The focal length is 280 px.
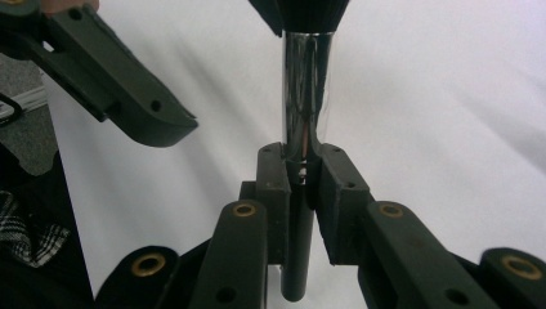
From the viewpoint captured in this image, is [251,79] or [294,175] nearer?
[294,175]

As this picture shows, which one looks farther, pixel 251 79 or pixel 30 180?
pixel 30 180

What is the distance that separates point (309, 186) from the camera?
3.67 inches

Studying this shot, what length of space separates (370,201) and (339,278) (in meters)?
0.099

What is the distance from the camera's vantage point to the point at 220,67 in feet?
0.758

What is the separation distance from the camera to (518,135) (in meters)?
0.196

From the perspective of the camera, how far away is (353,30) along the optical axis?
0.250 m

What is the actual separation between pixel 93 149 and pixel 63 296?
0.369ft

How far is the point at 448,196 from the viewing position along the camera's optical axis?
0.177m

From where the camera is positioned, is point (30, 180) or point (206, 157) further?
point (30, 180)

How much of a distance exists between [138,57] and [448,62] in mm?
261

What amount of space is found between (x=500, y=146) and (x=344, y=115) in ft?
0.356

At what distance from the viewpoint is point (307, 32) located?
0.213 ft

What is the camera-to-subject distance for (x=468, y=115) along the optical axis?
0.674ft

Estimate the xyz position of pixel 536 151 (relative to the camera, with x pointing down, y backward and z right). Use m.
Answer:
(-0.002, -0.190, 0.180)

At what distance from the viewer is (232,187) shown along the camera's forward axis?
18.2cm

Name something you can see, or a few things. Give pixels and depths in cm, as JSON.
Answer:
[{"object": "shiny metal ferrule", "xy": [307, 83], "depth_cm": 7.1}]

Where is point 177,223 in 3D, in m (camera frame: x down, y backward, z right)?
(0.043, -0.172, -0.059)
